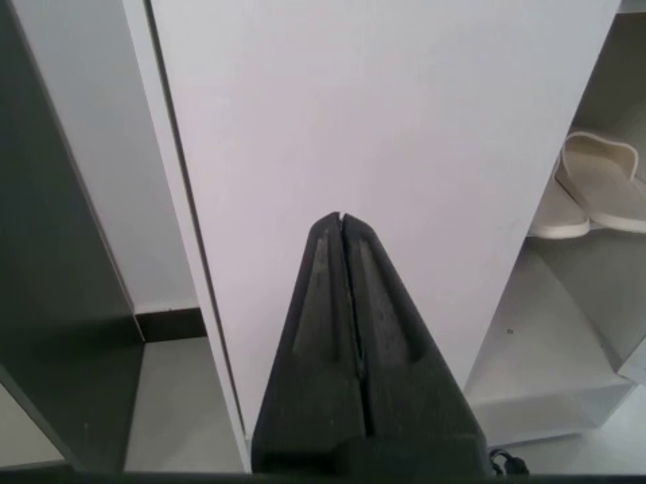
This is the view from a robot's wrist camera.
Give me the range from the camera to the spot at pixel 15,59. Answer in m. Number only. 0.377
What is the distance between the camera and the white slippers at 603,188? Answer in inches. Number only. 17.4
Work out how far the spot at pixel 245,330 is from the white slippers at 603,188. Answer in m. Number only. 0.373
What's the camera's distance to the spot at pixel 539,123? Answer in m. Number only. 0.260
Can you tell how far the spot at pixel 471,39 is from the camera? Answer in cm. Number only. 22.3
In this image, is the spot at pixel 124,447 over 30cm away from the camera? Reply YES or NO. YES.
